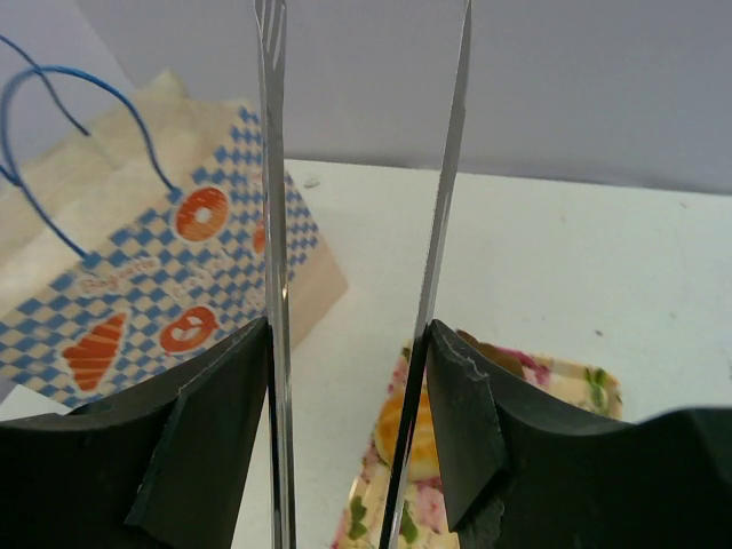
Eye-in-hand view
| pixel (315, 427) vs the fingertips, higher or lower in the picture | Lower. |
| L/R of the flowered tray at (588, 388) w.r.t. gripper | Right. |
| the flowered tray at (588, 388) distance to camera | 426 millimeters. |
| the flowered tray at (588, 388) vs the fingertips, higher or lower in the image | Lower. |
